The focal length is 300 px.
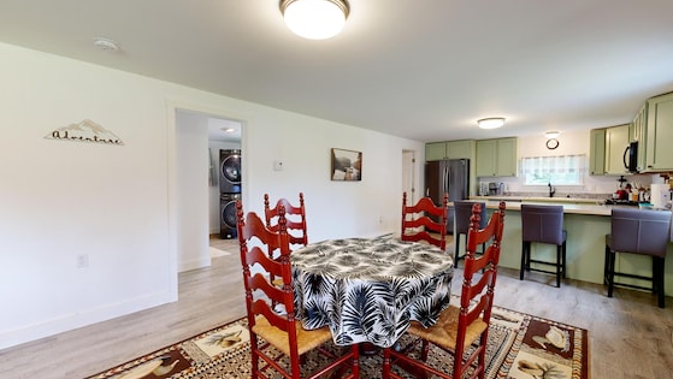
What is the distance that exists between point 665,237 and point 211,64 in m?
4.38

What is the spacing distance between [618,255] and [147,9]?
4895 mm

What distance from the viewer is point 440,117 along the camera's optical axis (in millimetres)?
4427

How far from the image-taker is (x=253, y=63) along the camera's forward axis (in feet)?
8.16

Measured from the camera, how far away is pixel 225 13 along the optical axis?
1.76 m

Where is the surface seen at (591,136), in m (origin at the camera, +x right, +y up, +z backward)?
(4.69, 0.97, -5.38)

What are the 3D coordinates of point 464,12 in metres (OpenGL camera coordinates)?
(0.74, 1.02, -1.71)

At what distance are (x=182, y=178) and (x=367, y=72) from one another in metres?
3.06

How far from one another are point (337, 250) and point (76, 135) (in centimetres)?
237

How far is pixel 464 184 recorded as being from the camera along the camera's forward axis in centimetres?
654

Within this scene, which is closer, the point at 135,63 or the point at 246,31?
the point at 246,31

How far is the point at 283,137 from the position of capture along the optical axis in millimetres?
4120

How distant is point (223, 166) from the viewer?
21.0 ft

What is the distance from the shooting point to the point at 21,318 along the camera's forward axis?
2332mm

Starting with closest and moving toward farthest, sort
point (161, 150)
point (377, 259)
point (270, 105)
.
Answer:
point (377, 259), point (161, 150), point (270, 105)

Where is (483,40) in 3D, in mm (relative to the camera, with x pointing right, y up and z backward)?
(1009, 1022, -2034)

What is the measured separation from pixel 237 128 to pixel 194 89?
2.52 meters

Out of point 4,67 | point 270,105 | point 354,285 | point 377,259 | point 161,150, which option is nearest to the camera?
point 354,285

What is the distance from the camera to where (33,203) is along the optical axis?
2380 millimetres

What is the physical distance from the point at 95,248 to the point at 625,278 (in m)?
5.42

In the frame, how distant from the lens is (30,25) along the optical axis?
1.97 m

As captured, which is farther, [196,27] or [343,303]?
[196,27]

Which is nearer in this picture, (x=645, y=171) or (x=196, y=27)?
(x=196, y=27)
